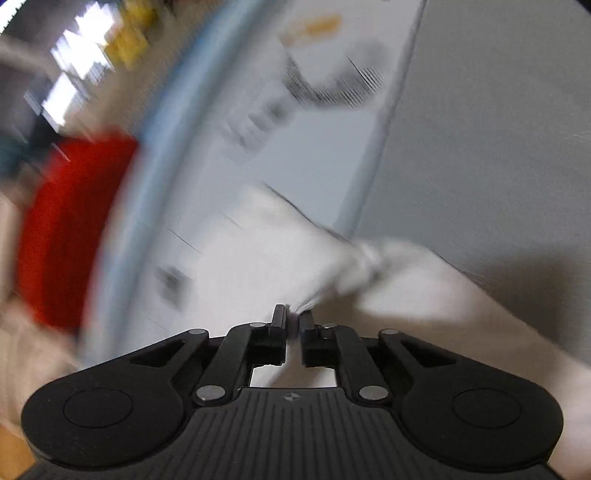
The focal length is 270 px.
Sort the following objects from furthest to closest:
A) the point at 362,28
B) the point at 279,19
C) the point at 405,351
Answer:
the point at 279,19 → the point at 362,28 → the point at 405,351

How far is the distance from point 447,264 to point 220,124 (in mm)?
421

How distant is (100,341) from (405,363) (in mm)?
739

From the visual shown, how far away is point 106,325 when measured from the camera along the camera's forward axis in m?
0.537

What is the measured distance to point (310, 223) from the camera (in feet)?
0.842

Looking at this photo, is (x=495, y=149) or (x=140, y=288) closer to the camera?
(x=495, y=149)

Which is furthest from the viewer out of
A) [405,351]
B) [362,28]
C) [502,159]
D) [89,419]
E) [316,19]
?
[316,19]

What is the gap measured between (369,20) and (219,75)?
14.35 inches

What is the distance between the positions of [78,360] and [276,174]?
2.545 feet

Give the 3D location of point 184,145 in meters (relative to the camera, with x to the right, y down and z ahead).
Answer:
(-0.225, -0.213, 0.515)

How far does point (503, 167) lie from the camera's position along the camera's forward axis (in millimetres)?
154

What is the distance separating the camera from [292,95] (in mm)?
330

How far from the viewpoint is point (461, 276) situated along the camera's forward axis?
6.20 inches

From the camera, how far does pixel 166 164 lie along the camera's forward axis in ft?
1.700

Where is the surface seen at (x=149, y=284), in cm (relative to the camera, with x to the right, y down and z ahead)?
(-26.5, 6.7, 45.9)

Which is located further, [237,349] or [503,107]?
[503,107]

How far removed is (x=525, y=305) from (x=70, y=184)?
800mm

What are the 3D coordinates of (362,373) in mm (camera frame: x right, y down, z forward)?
(18, 33, 65)

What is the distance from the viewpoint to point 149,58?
884 mm

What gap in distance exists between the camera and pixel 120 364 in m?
0.061

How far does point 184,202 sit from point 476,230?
0.423m

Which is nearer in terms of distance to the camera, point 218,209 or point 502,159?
point 502,159

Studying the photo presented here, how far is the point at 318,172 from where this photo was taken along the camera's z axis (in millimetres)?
267
